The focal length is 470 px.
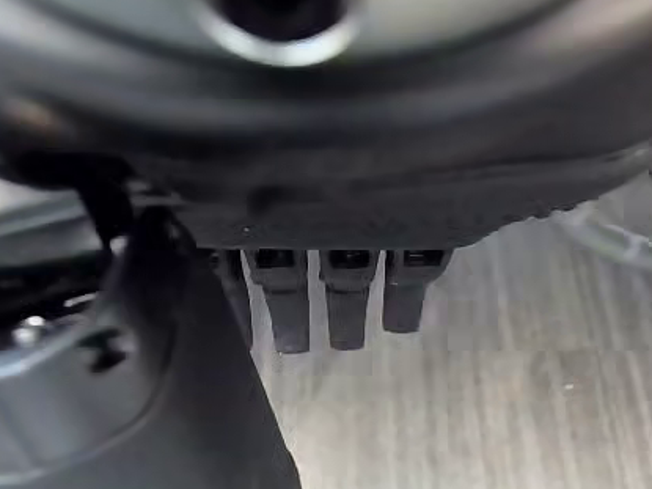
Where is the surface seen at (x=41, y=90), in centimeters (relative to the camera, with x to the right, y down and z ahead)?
(-2.9, -1.5, 5.1)

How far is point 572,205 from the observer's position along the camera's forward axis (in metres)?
0.07

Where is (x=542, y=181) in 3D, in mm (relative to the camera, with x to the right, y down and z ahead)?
(31, -9, 69)

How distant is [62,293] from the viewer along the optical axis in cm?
5.8

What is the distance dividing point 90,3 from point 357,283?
10.7 cm

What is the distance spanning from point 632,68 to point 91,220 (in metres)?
0.06

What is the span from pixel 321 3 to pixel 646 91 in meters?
0.04

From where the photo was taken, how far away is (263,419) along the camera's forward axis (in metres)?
0.08

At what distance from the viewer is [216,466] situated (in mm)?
63

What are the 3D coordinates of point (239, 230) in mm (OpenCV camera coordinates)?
(-14, -2, 77)

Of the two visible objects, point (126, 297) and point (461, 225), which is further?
point (461, 225)

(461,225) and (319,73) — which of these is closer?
(319,73)

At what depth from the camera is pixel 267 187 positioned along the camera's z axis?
0.07m

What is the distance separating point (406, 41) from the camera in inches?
2.00

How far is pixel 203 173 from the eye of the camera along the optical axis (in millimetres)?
62

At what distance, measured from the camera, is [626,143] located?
0.07m

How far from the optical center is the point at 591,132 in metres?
0.06

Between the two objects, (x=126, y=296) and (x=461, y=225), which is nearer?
(x=126, y=296)
